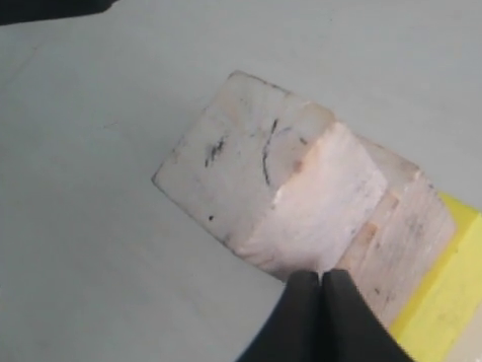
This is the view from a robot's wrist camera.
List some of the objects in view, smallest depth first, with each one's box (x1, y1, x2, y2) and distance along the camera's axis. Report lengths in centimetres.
1. white block: [154, 72, 387, 278]; 11.8 cm
2. white block: [337, 136, 455, 325]; 15.2 cm

